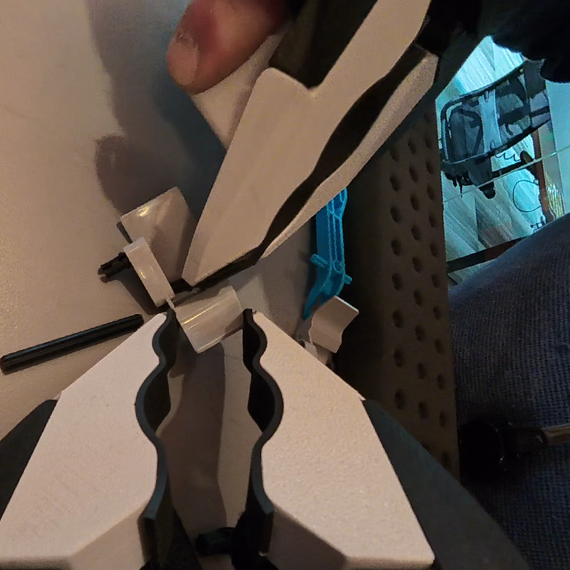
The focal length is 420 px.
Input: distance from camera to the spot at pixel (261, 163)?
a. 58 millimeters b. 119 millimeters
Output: b.
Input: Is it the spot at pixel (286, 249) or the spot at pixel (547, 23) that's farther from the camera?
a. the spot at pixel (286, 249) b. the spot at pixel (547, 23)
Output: b.
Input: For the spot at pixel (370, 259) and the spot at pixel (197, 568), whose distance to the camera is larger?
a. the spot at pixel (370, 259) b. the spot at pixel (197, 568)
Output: a.
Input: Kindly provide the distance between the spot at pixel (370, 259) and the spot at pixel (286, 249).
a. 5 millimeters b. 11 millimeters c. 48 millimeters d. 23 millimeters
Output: c.
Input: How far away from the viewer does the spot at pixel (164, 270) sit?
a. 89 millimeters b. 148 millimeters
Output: b.
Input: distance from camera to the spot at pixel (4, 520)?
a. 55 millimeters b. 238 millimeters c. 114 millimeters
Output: a.
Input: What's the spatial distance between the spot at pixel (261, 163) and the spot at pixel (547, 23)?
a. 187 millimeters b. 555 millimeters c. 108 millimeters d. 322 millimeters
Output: d.
